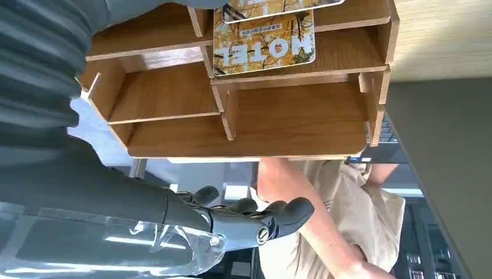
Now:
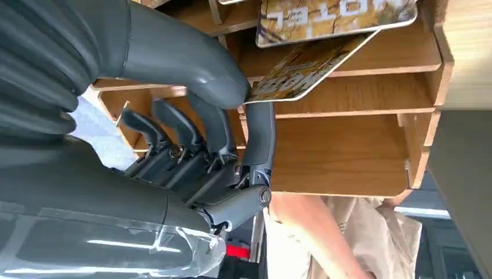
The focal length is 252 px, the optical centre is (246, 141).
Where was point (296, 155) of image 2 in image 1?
[268, 122]
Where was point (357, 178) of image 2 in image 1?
[322, 140]
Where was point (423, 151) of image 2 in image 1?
[378, 110]
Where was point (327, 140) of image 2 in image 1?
[296, 107]
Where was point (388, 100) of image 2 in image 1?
[344, 60]
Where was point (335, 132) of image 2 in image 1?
[304, 99]
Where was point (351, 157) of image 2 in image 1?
[318, 121]
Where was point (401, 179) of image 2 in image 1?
[362, 138]
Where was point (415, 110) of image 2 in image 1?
[369, 69]
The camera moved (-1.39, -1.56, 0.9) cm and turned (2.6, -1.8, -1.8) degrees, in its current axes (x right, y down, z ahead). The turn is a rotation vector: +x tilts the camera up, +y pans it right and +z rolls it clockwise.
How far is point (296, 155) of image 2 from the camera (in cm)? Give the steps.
Match in image 1: (268, 122)
Lens distortion: small
Corrected for the turn = (268, 122) rotated by (-2.6, 1.8, 1.8) degrees = (276, 134)
Parallax in y = 134 - 155 = -21 px
Pixels from centre = 134 - 141 = -7 px
Depth = (focal length × move down - pixels from centre × move ahead) / parallax = (252 × (-1.56) - (-7) × 0.9) / (-21) = (-393.12 - (-6.3)) / (-21) = -386.82 / (-21) = 18.4 cm
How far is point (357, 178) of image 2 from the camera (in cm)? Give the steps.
Match in image 1: (322, 140)
Lens distortion: small
Corrected for the turn = (322, 140) rotated by (-2.6, 1.8, 1.8) degrees = (331, 154)
Parallax in x = 331 - 357 = -26 px
Pixels from centre = 331 - 246 = 85 px
Depth = (focal length × move right - pixels from centre × move ahead) / parallax = (252 × (-1.39) - 85 × 0.9) / (-26) = (-350.28 - 76.5) / (-26) = -426.78 / (-26) = 16.4 cm
